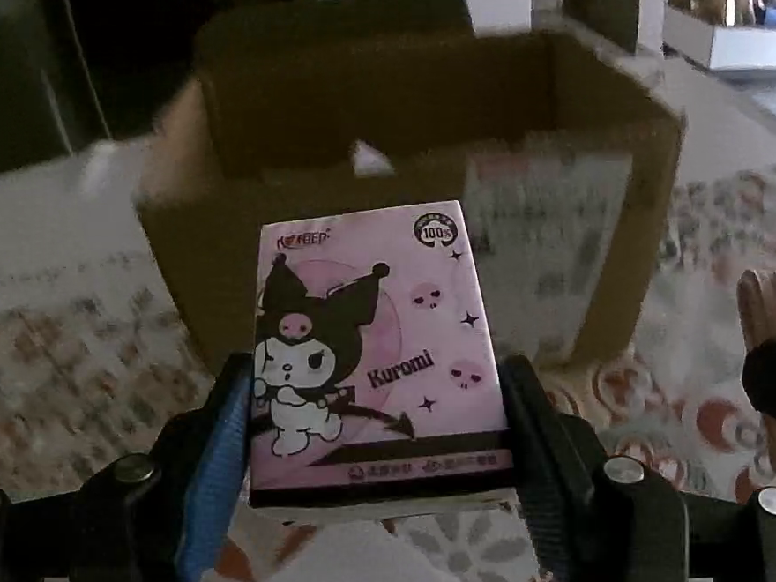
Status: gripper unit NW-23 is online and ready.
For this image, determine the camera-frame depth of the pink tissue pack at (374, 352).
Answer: Approx. 4.3 in
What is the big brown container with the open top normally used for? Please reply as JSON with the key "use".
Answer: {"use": "storing, packing or shipping items"}
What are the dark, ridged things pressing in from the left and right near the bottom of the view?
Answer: They are the fingers of a gripper.
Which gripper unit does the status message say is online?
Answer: NW-23
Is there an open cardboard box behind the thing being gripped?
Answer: Yes, there is.
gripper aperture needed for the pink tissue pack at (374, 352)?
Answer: Approx. 2.0 in
